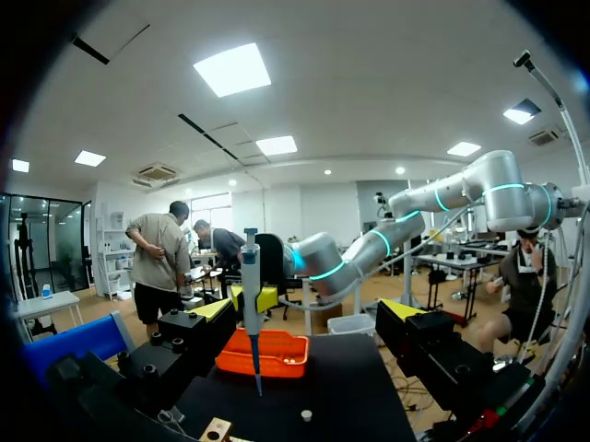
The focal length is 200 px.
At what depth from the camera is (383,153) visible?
359.4 cm

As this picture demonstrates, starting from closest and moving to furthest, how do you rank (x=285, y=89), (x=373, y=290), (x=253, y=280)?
(x=253, y=280)
(x=285, y=89)
(x=373, y=290)

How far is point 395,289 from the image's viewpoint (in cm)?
329.3

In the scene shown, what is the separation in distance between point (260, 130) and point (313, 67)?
1.360 meters

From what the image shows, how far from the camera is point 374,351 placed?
524 mm

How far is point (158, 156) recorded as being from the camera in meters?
2.483

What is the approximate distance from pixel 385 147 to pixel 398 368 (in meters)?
3.564

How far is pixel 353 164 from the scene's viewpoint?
156.26 inches

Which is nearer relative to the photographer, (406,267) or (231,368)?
(231,368)

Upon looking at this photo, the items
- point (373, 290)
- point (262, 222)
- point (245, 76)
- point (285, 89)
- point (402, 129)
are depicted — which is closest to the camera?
point (245, 76)

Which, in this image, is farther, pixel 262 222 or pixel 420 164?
pixel 262 222

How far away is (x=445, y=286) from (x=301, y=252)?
12.136 feet

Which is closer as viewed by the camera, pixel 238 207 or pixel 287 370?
pixel 287 370

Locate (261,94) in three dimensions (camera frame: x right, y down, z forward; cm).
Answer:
(-46.9, -148.4, 171.6)

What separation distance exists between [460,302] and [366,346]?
2.663 metres

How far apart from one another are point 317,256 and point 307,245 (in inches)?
1.57

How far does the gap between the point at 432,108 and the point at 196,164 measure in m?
4.135

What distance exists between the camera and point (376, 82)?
154.1cm

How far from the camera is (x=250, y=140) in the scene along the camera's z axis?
2779mm

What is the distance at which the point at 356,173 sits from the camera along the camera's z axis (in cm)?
461.0

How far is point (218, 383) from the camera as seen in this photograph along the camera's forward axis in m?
0.375

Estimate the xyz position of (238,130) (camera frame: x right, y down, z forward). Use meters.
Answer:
(-0.937, -1.423, 2.402)

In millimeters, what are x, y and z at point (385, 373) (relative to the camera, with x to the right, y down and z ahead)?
(225, 395, 400)
